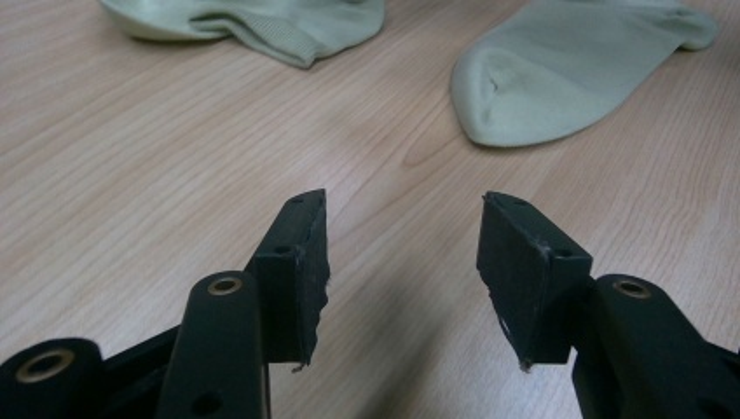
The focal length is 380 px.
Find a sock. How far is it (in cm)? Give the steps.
Pixel: (299, 30)
Edges: (128, 34), (374, 34)
Span in the image = 374 - 128 = 246 px
True span ≈ 12.1 cm
Distance from the camera = focal length × true span / span in the image = 380 × 12.1 / 246 = 18.7 cm
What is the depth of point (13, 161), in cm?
14.5
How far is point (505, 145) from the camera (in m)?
0.161
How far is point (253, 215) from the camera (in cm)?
13.8
